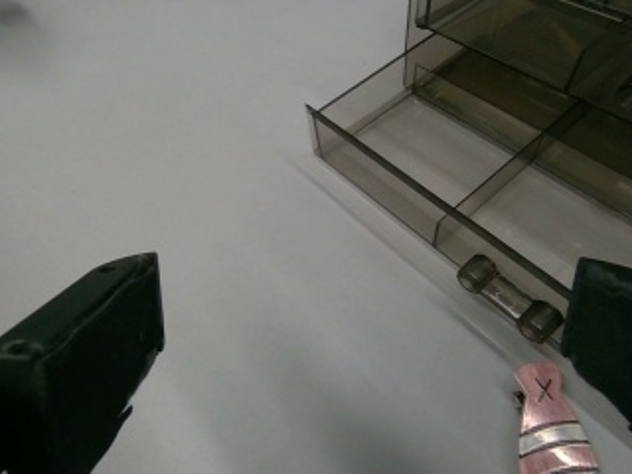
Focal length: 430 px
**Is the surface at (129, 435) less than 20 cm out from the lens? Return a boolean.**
True

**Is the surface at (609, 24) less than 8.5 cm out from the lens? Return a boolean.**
False

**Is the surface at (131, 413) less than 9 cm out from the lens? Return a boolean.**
False

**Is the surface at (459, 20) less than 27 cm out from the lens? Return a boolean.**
True

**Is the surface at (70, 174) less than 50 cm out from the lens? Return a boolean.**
True

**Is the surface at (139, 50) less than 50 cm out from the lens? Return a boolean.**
True

